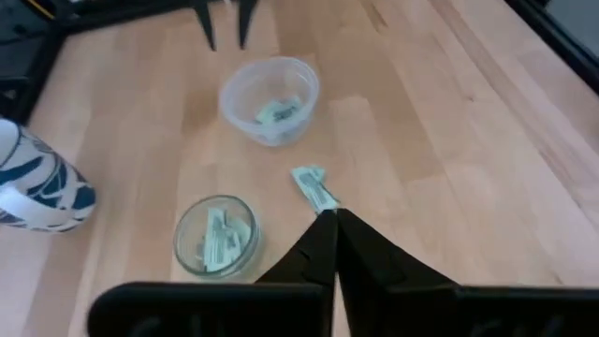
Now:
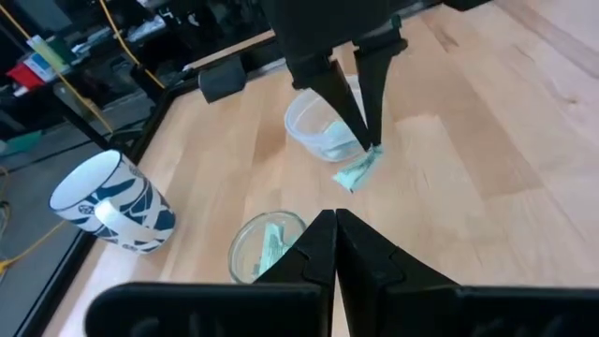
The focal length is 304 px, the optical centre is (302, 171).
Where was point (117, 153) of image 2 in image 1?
[11, 123]
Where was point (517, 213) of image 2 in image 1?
[424, 196]
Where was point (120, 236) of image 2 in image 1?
[29, 221]
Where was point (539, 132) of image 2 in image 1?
[445, 124]
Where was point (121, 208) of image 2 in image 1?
[29, 191]
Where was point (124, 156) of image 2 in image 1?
[21, 127]
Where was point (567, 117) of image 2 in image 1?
[466, 113]
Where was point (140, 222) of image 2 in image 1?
[55, 205]
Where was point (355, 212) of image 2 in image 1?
[292, 191]
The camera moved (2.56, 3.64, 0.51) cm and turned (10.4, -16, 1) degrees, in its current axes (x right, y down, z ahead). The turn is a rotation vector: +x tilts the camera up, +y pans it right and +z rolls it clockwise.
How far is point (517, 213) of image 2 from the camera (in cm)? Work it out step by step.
In image 1: (424, 196)
Lens distortion: small
Corrected for the turn = (424, 196) rotated by (-10.4, 16, -1) degrees = (547, 260)
Parallax in y = 260 - 213 = 47 px
Pixels from centre = 260 - 171 = 89 px
Depth = (focal length × move down - pixels from centre × move ahead) / parallax = (304 × 3.64 - 89 × 0.51) / 47 = (1106.56 - 45.39) / 47 = 1061.17 / 47 = 22.6 cm
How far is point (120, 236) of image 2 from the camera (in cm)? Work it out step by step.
In image 1: (29, 221)
Lens distortion: small
Corrected for the turn = (29, 221) rotated by (-10.4, 16, -1) degrees = (148, 269)
Parallax in y = 269 - 236 = 33 px
Pixels from centre = 269 - 171 = 98 px
Depth = (focal length × move down - pixels from centre × move ahead) / parallax = (304 × 3.64 - 98 × 0.51) / 33 = (1106.56 - 49.98) / 33 = 1056.58 / 33 = 32.0 cm
